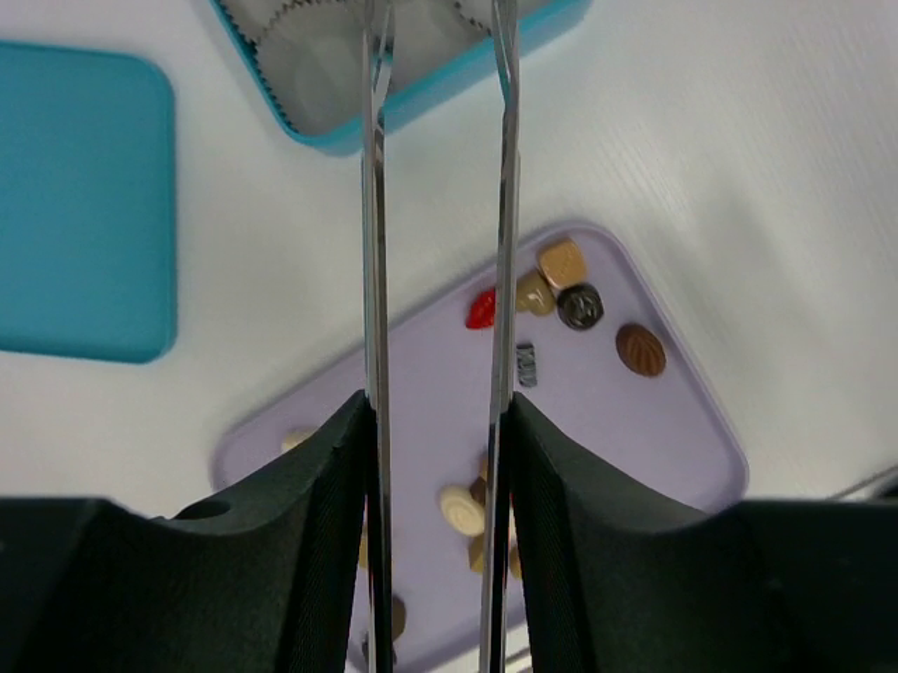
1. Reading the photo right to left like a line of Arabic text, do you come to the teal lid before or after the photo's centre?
after
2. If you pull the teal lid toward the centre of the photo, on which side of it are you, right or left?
right
